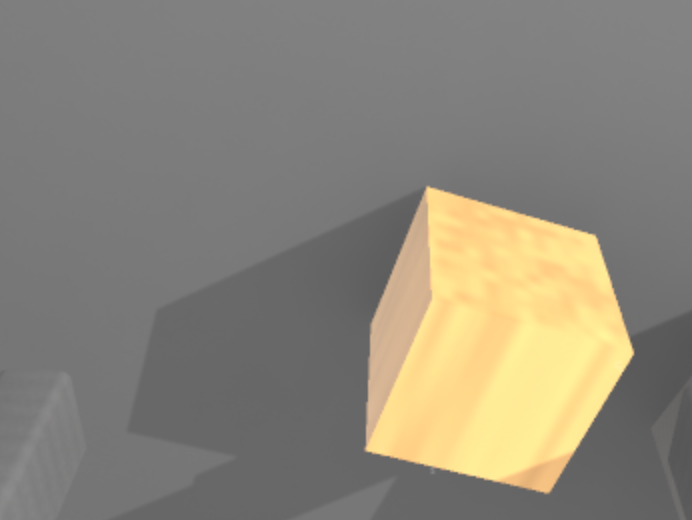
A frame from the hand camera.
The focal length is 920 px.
> If you measured straight from the block located at (x=493, y=345) to point (x=37, y=33) with a ruler, what would you get? Answer in inches.
around 2.5 inches
> Point (x=333, y=245) vs the block located at (x=493, y=345), which is nearer the lens?
the block located at (x=493, y=345)
> What is the distance between the camera and point (x=445, y=477)? Answer in inches.
around 5.8 inches
> I want to know how far point (x=445, y=477) is from point (x=333, y=245). Answer in inches.
around 1.9 inches
> So how far away from us is point (x=595, y=177) in this picture? Answer in inches.
around 4.6 inches
> distance camera point (x=545, y=233)
Answer in inches.
around 4.6 inches
